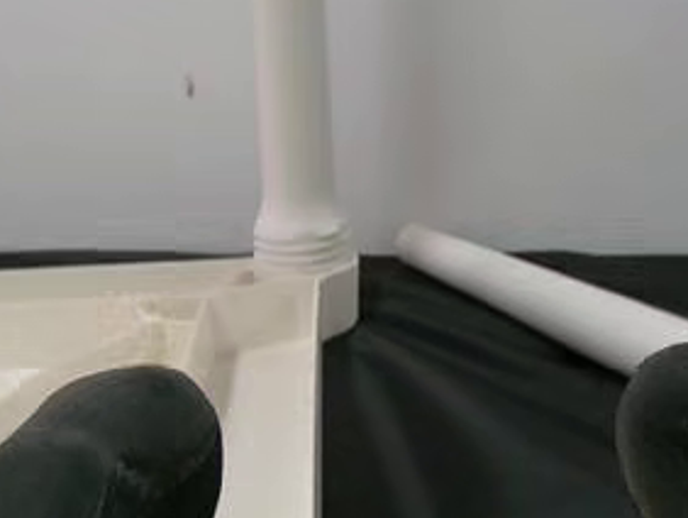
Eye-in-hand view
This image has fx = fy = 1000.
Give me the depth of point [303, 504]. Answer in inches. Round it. I'd estimate 12in.
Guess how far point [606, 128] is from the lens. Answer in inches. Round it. Point [606, 128] sits about 22in away.
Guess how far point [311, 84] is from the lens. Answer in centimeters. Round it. Somewhere near 47cm.
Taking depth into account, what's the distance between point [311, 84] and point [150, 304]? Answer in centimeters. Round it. About 13cm.
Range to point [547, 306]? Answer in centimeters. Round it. About 46cm.
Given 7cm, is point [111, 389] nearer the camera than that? nope
